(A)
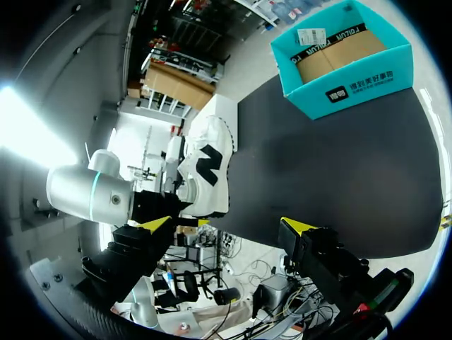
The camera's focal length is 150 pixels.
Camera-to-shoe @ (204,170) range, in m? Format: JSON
{"value_m": 0.362}

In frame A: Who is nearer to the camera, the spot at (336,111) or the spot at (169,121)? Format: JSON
{"value": "spot at (336,111)"}

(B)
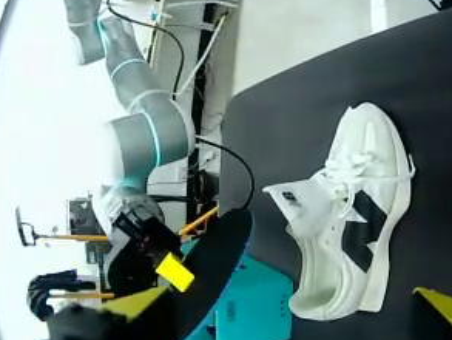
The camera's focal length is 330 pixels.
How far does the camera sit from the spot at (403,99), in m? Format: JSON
{"value_m": 0.369}

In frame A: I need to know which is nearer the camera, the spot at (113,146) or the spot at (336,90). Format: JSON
{"value": "spot at (336,90)"}

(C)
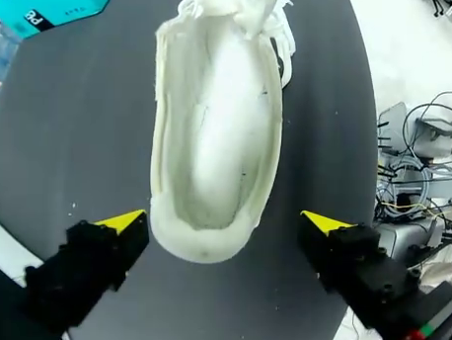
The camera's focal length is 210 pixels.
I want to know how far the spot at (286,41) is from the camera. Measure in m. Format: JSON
{"value_m": 0.196}

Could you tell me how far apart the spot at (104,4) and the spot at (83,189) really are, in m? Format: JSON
{"value_m": 0.296}

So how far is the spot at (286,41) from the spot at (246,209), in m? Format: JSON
{"value_m": 0.193}

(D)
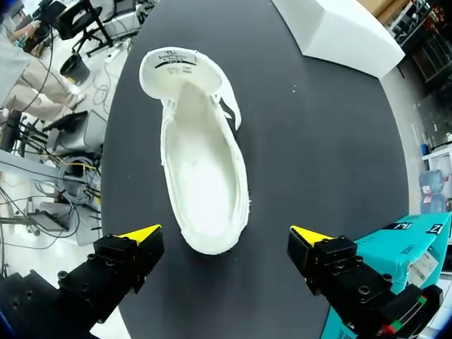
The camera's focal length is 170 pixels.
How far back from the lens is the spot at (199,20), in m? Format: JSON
{"value_m": 0.319}

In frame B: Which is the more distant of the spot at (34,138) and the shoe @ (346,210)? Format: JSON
{"value": "spot at (34,138)"}

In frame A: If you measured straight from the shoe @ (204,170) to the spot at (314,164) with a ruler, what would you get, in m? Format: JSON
{"value_m": 0.314}

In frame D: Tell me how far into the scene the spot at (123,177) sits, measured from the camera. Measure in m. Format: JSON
{"value_m": 0.245}

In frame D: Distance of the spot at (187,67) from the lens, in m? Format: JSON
{"value_m": 0.117}

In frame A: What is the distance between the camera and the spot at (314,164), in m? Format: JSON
{"value_m": 0.389}

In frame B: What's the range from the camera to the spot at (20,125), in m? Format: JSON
{"value_m": 2.796}

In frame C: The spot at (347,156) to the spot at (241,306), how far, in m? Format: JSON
{"value_m": 0.197}

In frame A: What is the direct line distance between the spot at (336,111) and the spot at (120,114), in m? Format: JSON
{"value_m": 5.650}

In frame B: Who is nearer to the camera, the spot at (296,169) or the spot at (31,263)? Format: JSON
{"value": "spot at (296,169)"}

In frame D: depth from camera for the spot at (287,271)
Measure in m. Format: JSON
{"value_m": 0.227}

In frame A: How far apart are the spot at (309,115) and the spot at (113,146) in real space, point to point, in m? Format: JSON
{"value_m": 5.083}

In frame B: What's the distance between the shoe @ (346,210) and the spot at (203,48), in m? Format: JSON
{"value_m": 3.578}

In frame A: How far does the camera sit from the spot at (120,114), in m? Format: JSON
{"value_m": 3.968}

